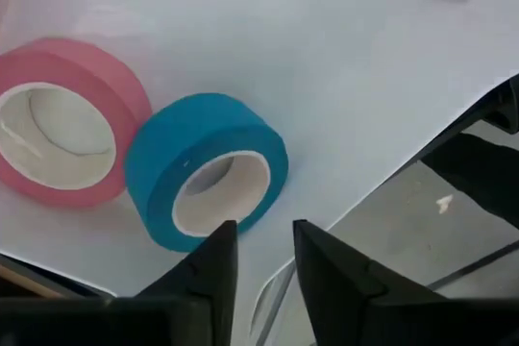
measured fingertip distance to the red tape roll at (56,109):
8.9 cm.
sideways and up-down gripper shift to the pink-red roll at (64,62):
Left by 6.5 cm and up by 5.6 cm.
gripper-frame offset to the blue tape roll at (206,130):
Left by 2.0 cm, up by 3.4 cm and forward by 0.7 cm.
